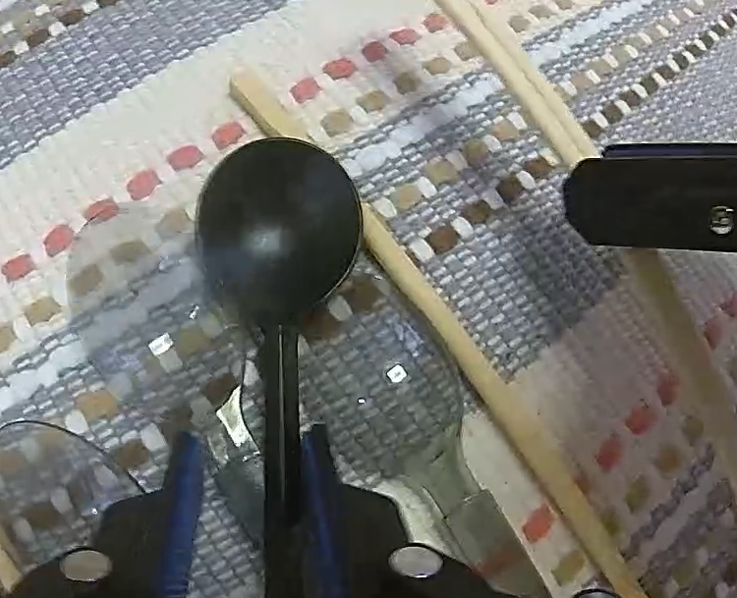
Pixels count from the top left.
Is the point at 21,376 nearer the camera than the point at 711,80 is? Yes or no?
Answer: Yes.
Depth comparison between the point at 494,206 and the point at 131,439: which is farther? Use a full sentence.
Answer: For the point at 494,206 versus the point at 131,439, the deeper object is the point at 494,206.
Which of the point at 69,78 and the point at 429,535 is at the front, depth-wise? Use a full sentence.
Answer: Between the point at 69,78 and the point at 429,535, the one closer to the camera is the point at 429,535.
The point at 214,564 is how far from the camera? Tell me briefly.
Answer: The point at 214,564 is at a depth of 12 cm.
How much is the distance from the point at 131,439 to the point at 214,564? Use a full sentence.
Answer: The distance of the point at 131,439 from the point at 214,564 is about 3 cm.
